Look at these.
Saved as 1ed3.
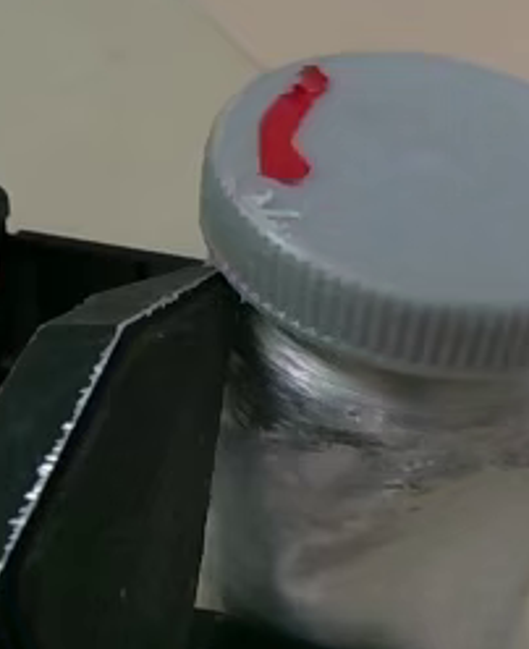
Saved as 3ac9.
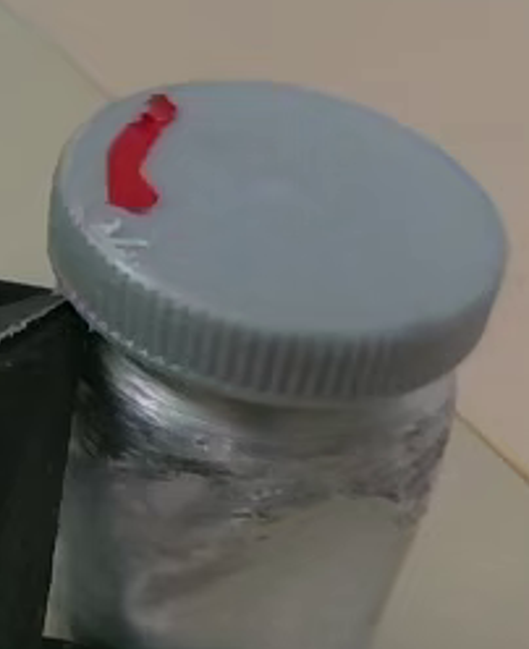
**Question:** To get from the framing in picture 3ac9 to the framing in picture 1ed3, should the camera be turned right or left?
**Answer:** Left.

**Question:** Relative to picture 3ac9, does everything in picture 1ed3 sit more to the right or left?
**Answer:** Right.

